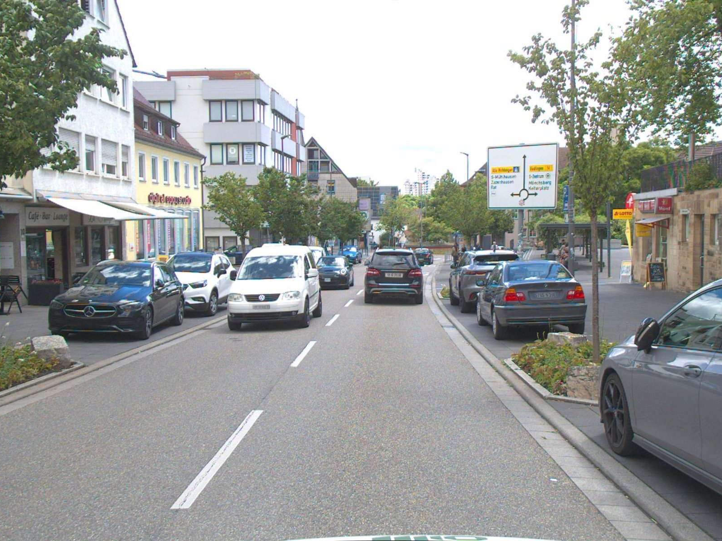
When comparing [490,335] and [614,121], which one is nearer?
[614,121]

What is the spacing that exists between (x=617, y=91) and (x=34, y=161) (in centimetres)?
700

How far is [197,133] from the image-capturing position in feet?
216

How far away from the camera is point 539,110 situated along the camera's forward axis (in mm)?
9891

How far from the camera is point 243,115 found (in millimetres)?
65240

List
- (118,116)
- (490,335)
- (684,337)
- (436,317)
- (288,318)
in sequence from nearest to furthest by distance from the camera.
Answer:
(684,337) < (490,335) < (288,318) < (436,317) < (118,116)

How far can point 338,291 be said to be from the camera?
3013cm

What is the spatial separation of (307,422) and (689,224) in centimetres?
2065

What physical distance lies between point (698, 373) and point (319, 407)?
424cm

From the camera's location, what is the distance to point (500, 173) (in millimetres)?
24158

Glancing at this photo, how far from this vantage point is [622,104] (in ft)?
28.4

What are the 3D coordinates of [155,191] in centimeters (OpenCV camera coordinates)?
(-1226, -450, 4414)

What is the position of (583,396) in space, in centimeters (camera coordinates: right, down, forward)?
(249, 135, 807)

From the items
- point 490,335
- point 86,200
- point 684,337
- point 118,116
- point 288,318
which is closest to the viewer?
point 684,337

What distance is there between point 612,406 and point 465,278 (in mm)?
13516

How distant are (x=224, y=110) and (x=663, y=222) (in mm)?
46370

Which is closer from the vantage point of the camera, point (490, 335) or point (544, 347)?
point (544, 347)

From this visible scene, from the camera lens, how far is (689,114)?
2405 centimetres

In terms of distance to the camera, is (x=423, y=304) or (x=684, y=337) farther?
(x=423, y=304)

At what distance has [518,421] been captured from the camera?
281 inches

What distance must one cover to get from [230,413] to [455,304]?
16147 millimetres

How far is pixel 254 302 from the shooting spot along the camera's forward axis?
16.1 metres

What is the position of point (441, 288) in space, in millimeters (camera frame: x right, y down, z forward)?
(3505, 737, 31606)
